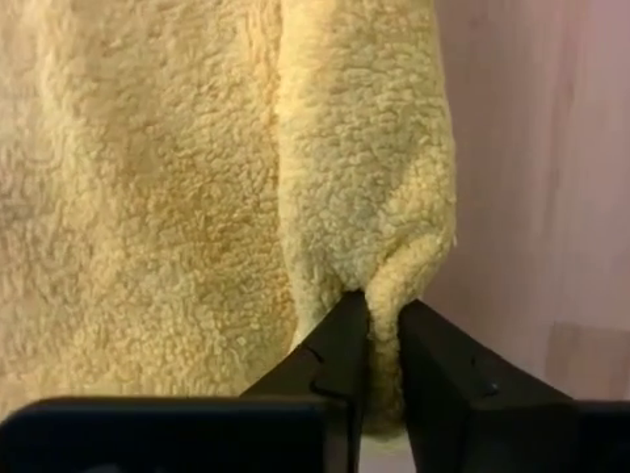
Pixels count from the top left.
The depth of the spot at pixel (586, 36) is 4in.
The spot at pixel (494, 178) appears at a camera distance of 4in.
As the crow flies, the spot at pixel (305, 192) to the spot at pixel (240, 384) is 2in.
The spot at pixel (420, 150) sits 4in from the camera.
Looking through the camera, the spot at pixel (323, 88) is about 4in away.
